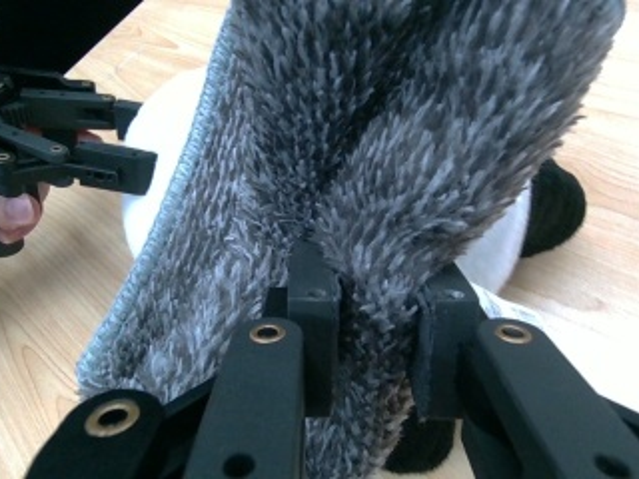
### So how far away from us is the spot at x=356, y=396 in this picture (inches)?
About 3.6 inches.

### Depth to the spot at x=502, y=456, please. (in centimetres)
It's about 6.2 centimetres away.

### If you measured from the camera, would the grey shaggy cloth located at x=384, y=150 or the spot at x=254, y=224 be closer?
The grey shaggy cloth located at x=384, y=150 is nearer.

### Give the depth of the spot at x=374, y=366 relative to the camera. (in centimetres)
It's about 8.6 centimetres away.

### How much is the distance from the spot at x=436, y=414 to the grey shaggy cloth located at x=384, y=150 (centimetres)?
5.0 centimetres or so.

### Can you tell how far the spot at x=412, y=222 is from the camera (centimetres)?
Somewhere near 8.0 centimetres.

